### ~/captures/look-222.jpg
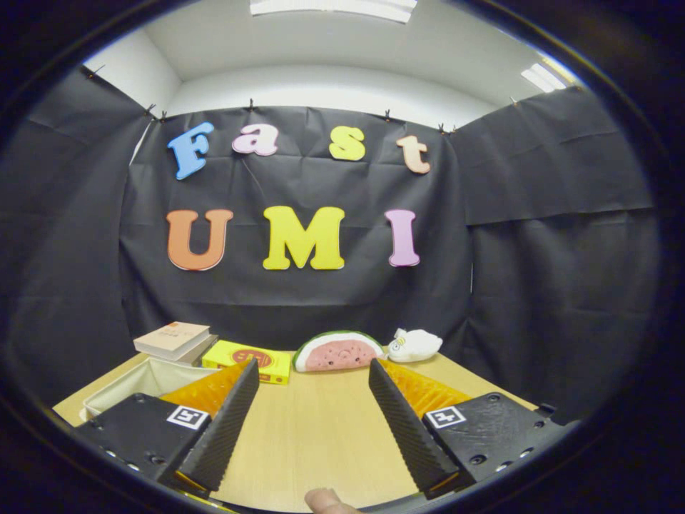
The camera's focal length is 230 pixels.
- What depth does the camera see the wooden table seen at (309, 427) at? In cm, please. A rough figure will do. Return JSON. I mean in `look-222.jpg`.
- {"value_cm": 35}
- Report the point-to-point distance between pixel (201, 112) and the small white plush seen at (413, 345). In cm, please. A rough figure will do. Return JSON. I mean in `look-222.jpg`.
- {"value_cm": 179}
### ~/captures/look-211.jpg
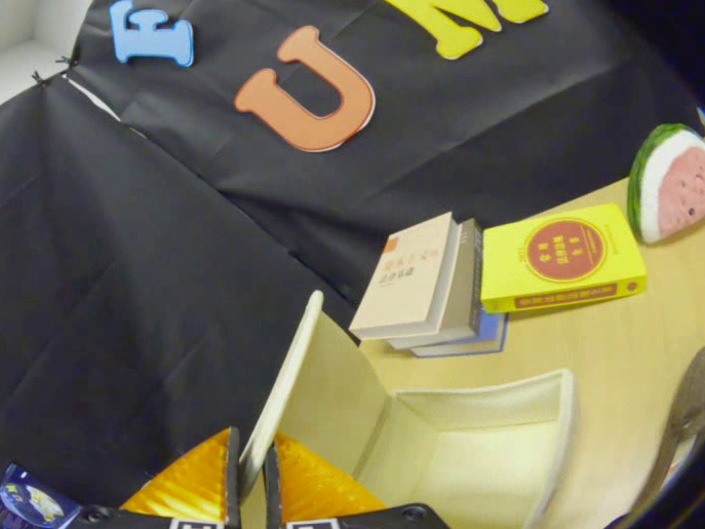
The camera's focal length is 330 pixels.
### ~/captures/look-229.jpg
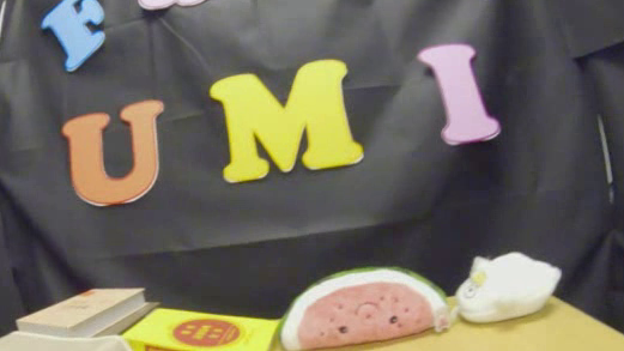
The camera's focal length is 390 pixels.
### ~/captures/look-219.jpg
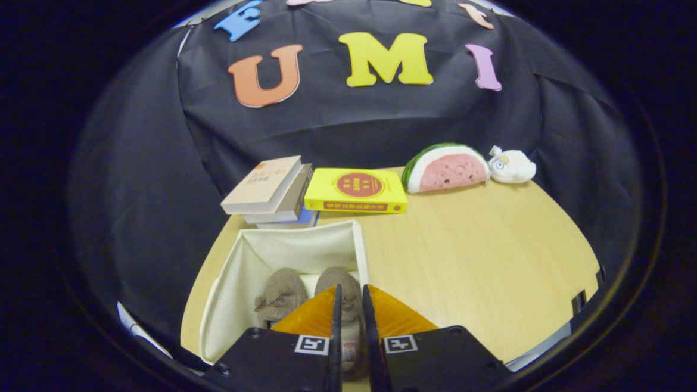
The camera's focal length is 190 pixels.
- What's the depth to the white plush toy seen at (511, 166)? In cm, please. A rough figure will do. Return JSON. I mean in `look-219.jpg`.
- {"value_cm": 47}
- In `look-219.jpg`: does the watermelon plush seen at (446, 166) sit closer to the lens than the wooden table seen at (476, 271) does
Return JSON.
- {"value": false}
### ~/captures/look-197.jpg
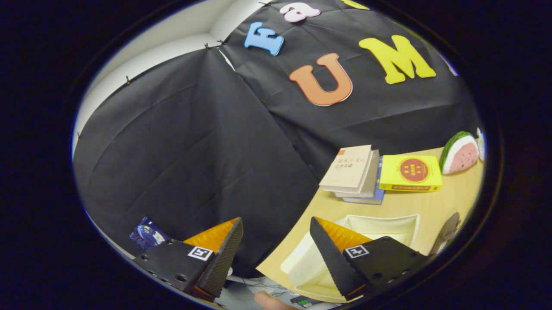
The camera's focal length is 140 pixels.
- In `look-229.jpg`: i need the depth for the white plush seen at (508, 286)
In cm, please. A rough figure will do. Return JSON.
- {"value_cm": 59}
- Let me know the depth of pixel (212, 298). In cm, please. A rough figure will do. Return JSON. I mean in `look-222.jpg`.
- {"value_cm": 88}
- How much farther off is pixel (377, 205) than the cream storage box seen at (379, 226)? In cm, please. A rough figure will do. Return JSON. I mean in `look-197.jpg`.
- {"value_cm": 14}
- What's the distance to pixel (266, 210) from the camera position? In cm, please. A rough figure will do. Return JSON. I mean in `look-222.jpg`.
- {"value_cm": 97}
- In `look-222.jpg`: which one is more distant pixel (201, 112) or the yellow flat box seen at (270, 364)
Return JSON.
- {"value": "pixel (201, 112)"}
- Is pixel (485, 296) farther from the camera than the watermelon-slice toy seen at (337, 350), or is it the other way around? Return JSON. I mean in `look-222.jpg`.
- {"value": "pixel (485, 296)"}
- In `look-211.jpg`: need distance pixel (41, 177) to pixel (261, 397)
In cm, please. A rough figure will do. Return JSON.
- {"value_cm": 109}
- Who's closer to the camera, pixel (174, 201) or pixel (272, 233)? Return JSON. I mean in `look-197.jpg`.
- {"value": "pixel (174, 201)"}
